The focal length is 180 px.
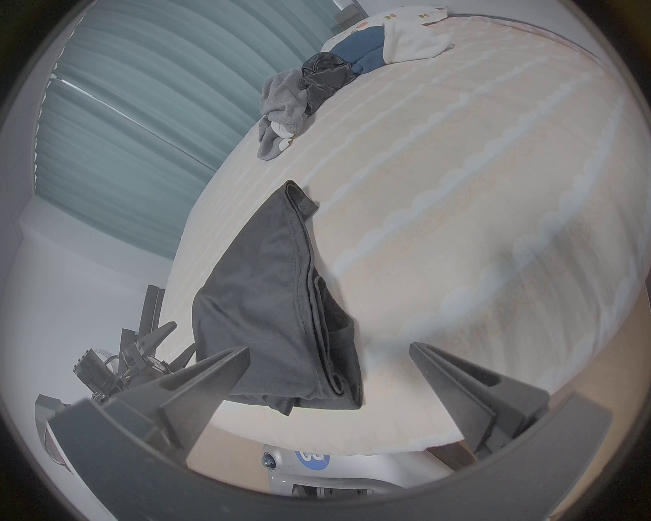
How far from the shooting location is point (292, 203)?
0.198 m

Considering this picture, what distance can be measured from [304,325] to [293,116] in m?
0.370

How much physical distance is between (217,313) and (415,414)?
0.252 m

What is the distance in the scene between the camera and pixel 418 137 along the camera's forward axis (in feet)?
0.472

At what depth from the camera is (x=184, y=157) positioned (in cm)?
116.3

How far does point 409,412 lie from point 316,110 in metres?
0.519

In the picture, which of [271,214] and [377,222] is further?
[271,214]

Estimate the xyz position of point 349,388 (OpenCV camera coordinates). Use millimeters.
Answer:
(16, 84, 101)

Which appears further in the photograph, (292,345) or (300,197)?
(300,197)

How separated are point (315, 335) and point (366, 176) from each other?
0.156 m

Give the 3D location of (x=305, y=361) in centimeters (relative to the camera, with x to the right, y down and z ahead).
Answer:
(-1.4, 7.3, 11.7)

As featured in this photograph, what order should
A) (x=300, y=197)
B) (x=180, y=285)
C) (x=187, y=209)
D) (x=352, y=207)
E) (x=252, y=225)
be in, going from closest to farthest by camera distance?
(x=352, y=207), (x=300, y=197), (x=252, y=225), (x=180, y=285), (x=187, y=209)

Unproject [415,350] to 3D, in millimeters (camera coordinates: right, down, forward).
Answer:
(47, 46, 79)

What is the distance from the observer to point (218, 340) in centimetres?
20.7

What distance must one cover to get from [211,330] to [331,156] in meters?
0.307

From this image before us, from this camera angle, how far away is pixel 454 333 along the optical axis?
0.276ft

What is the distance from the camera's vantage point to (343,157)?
0.203 m

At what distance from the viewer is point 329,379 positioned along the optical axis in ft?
0.328

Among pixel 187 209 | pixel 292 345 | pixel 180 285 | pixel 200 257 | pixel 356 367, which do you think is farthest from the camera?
pixel 187 209

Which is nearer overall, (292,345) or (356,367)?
(356,367)

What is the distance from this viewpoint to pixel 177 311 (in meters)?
0.493

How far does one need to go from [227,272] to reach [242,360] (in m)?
0.193

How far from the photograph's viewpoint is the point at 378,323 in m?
0.114
